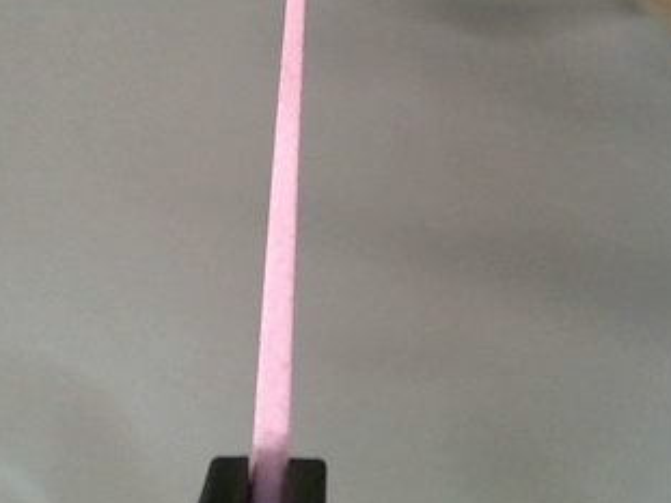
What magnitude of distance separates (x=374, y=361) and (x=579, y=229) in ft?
0.484

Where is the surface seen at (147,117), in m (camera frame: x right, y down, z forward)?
(-0.102, -0.073, 0.449)

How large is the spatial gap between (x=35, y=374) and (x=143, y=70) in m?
0.227

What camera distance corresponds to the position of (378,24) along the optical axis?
415 millimetres

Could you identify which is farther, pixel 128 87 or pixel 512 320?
pixel 512 320

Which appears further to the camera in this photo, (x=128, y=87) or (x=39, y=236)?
(x=39, y=236)

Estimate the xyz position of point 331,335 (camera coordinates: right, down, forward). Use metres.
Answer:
(-0.003, 0.051, 0.512)

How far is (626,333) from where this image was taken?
0.497 m

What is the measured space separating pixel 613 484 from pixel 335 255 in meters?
0.248

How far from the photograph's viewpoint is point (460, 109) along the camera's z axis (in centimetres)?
43.4

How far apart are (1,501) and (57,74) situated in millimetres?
333

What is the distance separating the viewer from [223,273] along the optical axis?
19.49 inches

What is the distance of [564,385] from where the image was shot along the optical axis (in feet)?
1.703

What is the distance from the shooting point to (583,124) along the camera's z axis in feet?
1.423

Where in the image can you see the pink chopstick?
(279, 223)

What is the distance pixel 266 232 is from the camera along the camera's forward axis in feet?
1.574

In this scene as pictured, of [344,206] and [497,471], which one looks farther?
[497,471]

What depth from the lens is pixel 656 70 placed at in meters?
0.417
